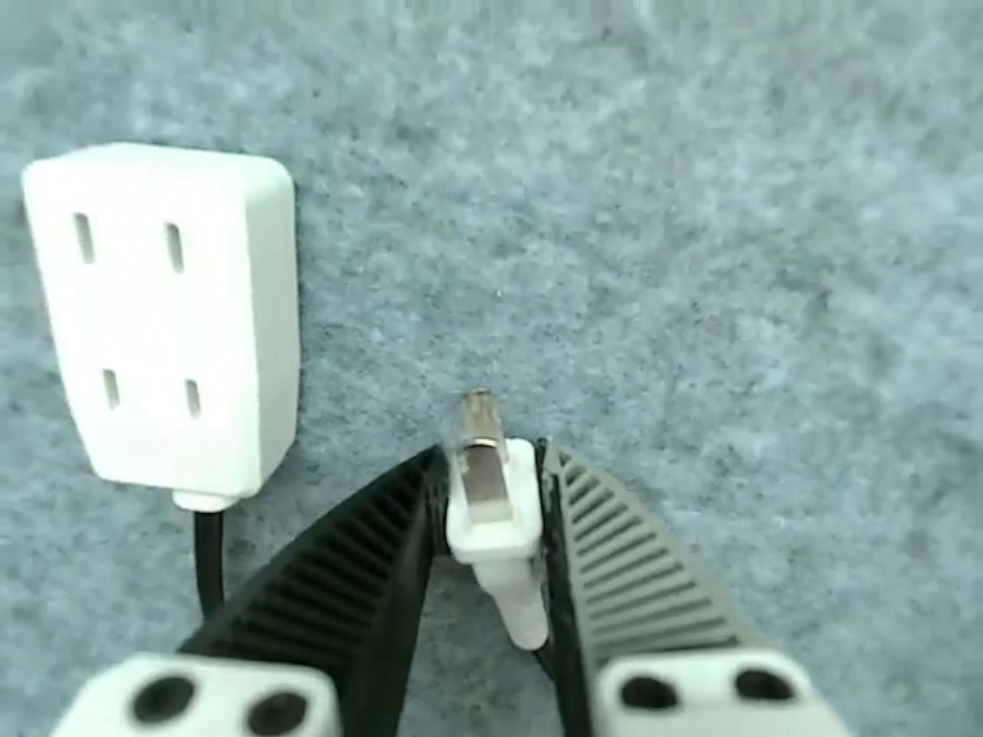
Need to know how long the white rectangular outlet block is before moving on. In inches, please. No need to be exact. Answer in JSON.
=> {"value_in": 2}
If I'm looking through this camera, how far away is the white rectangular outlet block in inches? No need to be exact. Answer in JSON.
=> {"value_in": 4}
